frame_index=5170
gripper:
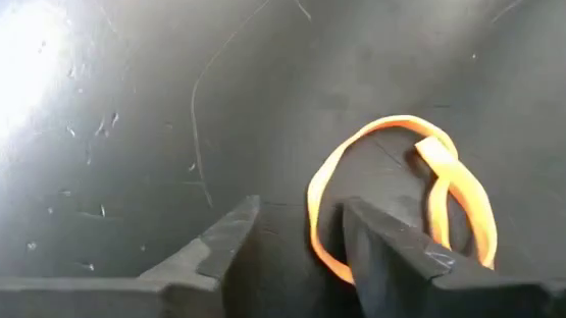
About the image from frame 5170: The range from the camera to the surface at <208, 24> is 12.6 centimeters.
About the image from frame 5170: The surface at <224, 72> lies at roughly 12.1 centimeters from the camera.
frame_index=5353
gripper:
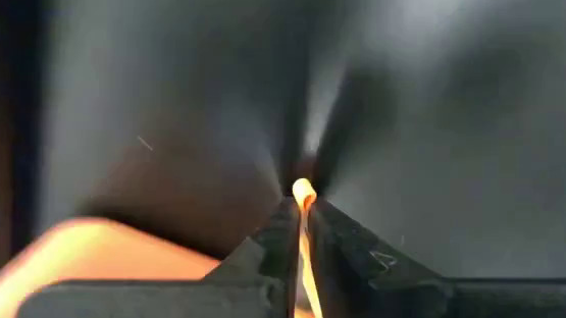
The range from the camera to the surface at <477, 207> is 10.9 centimeters.
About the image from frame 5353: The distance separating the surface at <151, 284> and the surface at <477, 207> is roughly 10.8 centimeters.
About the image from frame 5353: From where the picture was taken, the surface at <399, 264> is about 6.4 centimeters away.
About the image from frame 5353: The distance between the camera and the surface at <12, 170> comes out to 11.3 centimeters.
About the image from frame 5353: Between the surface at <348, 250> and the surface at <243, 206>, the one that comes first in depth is the surface at <348, 250>.
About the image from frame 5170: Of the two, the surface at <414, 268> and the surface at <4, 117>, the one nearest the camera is the surface at <414, 268>.
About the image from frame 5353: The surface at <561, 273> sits 12.3 centimeters from the camera.
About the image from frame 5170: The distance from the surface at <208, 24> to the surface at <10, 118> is 7.9 centimeters.
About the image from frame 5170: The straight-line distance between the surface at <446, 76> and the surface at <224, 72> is 8.1 centimeters.
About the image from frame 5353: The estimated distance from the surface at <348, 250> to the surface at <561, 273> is 10.6 centimeters.
